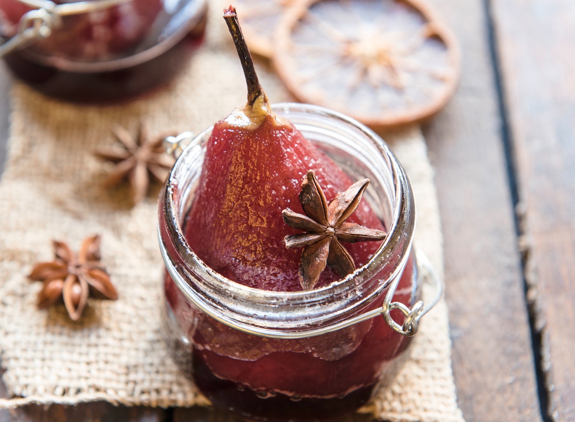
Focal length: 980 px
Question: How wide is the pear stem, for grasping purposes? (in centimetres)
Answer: 0.4 cm

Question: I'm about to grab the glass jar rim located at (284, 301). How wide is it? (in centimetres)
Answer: 7.8 cm

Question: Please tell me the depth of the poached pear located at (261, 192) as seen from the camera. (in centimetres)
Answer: 31.6 cm

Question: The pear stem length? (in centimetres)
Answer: 3.0 cm

